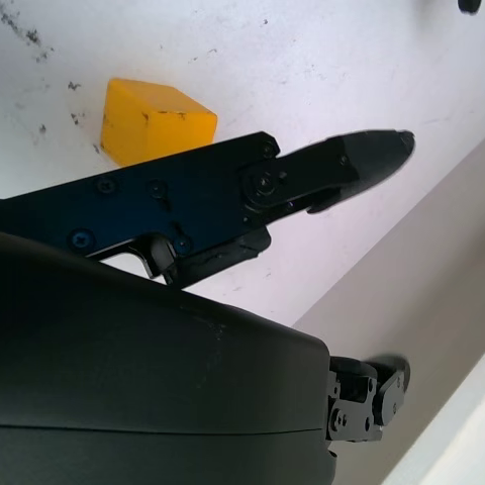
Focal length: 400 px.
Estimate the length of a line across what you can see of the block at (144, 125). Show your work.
Physical size ≈ 6.8 cm
Endpoints: (103, 119), (213, 135)
Apparent size = √((213 − 103)² + (135 − 119)²) = 111 px
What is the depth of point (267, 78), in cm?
32.6
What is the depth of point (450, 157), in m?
0.763
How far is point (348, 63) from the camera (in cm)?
38.9
